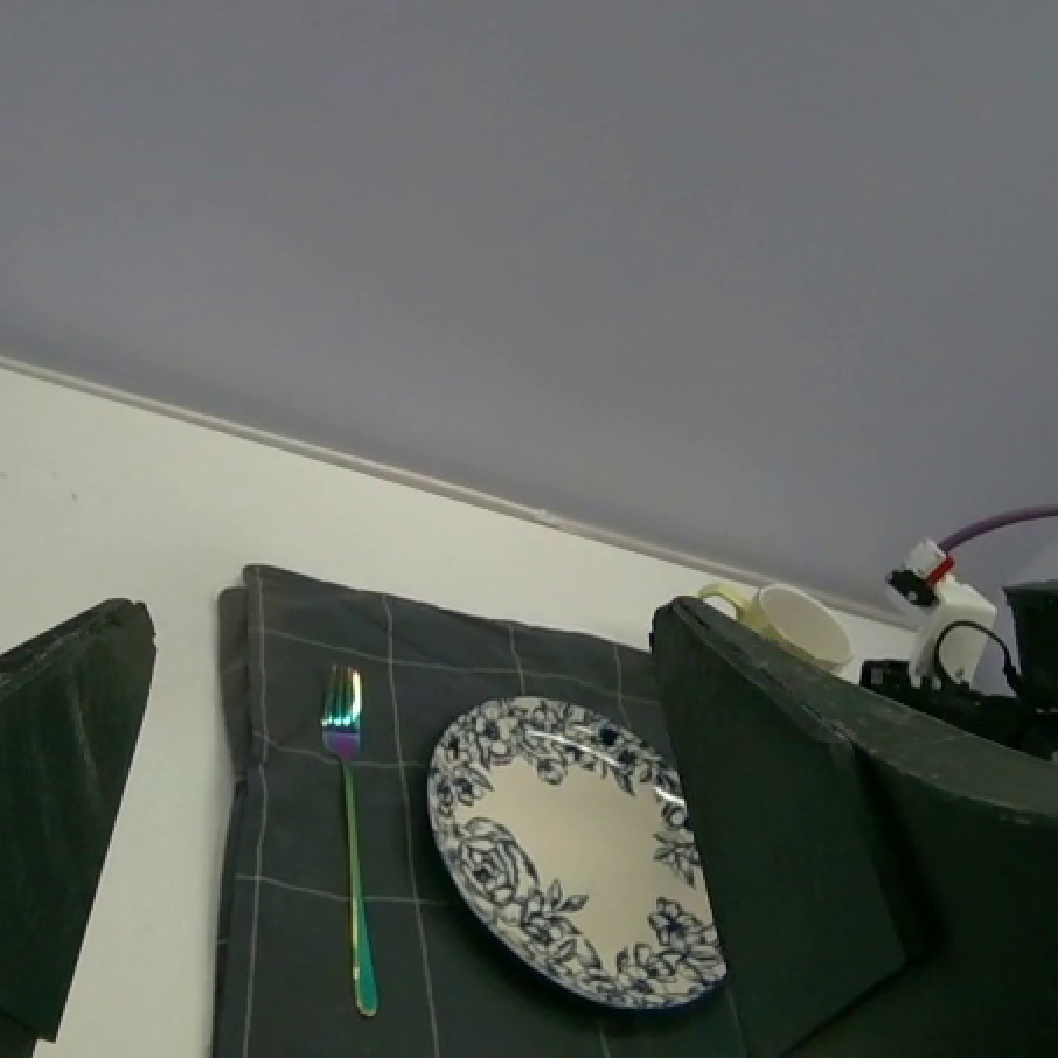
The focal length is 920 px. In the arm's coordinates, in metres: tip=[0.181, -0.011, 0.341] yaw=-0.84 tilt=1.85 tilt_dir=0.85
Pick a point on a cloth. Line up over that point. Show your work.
Cloth: at (461, 998)
Going straight down, the gripper lands: below the picture
Gap right in the picture ≈ 0.155 m
Gap up in the picture ≈ 0.135 m
Picture right, in the arm's axes = (cos(yaw), sin(yaw)) = (cos(-0.84), sin(-0.84)) = (0.667, -0.745)
Picture up, in the arm's axes = (-sin(yaw), cos(yaw)) = (0.745, 0.667)
Move = gap right × picture right + gap up × picture up = 0.155 × (0.667, -0.745) + 0.135 × (0.745, 0.667) = (0.204, -0.025) m
New position = tip + move = (0.181, -0.011) + (0.204, -0.025) = (0.385, -0.036) m
Distance to move = √(0.204² + (-0.025)²) = 0.206 m
Already lined up (within 0.02 m)? 0.206 ≥ 0.02, so no
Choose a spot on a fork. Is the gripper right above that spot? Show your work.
Fork: at (342, 706)
Going straight down, the gripper lands: below the picture
Gap right in the picture ≈ 0.071 m
Gap up in the picture ≈ 0.300 m
Picture right, in the arm's axes = (cos(yaw), sin(yaw)) = (cos(-0.84), sin(-0.84)) = (0.667, -0.745)
Picture up, in the arm's axes = (-sin(yaw), cos(yaw)) = (0.745, 0.667)
Move = gap right × picture right + gap up × picture up = 0.071 × (0.667, -0.745) + 0.300 × (0.745, 0.667) = (0.271, 0.147) m
New position = tip + move = (0.181, -0.011) + (0.271, 0.147) = (0.452, 0.136) m
Distance to move = √(0.271² + 0.147²) = 0.308 m
Lined up (within 0.02 m)? 0.308 ≥ 0.02, so no
